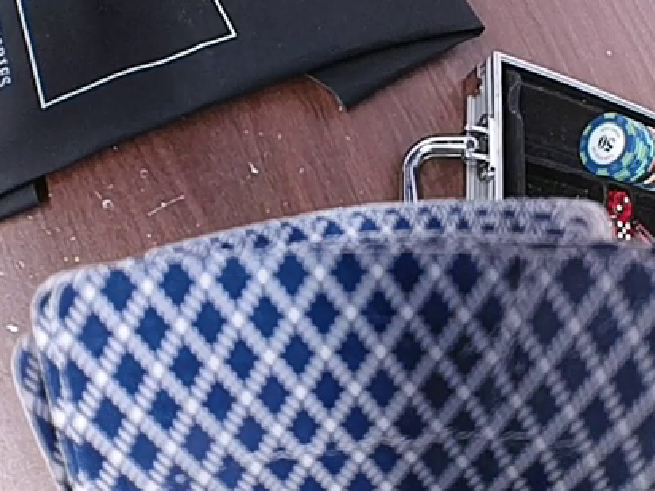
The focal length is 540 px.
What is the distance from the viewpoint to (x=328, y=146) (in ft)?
0.855

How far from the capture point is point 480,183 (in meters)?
0.259

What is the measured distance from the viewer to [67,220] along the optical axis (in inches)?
8.60

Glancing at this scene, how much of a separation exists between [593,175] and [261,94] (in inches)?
7.70

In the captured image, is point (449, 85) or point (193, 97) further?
point (449, 85)

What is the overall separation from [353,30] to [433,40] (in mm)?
48

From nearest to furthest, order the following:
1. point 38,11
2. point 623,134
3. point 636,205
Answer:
point 38,11 → point 623,134 → point 636,205

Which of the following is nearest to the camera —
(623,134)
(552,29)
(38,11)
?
(38,11)

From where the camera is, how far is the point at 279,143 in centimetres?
25.3

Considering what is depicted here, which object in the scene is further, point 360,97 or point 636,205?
point 636,205

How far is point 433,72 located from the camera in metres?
0.287

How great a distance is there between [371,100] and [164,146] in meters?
0.108

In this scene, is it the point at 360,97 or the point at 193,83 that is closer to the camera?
the point at 193,83

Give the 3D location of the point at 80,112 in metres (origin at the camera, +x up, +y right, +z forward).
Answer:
(0.057, -0.110, 0.216)

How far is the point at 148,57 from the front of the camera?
0.748 ft

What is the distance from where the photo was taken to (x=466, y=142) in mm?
257

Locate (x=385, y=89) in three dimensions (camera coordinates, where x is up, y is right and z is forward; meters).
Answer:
(0.082, 0.030, 0.276)

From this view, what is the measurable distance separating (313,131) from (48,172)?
12.7cm

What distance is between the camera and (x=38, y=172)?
8.17 inches

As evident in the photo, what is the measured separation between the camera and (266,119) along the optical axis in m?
0.254

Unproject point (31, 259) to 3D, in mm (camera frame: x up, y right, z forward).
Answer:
(-7, -129, 211)

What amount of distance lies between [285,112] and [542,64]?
0.178 m

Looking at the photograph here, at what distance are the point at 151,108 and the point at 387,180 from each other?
119mm
